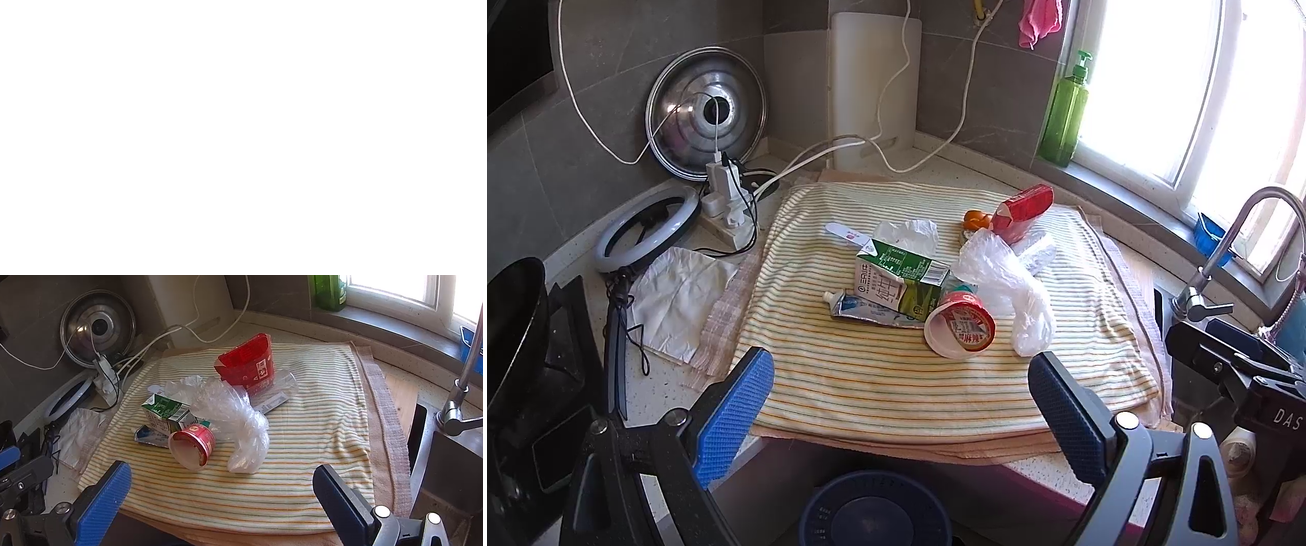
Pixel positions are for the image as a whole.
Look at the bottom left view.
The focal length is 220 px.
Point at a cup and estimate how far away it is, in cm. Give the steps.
Location: (193, 445)
Edges: (185, 428), (202, 468)
Apparent span = sqrt((202 - 185)**2 + (468 - 428)**2) = 43 px
True span ~ 6.9 cm
Distance from the camera = focal length * true span / apparent span = 220 * 6.9 / 43 = 35.3 cm
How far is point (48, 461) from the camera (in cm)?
11.7
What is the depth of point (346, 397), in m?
0.376
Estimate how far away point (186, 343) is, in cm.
74.2
